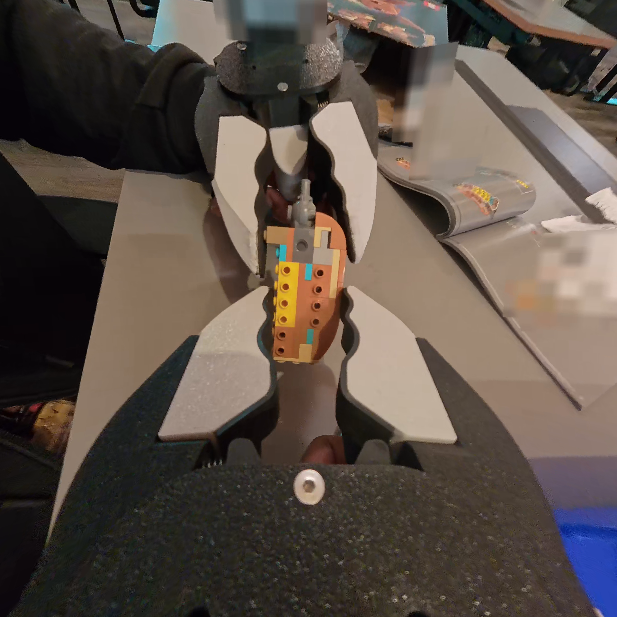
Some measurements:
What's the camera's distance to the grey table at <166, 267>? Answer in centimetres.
21.4

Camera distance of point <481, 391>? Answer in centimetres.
20.6

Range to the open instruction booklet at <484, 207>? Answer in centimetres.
26.7

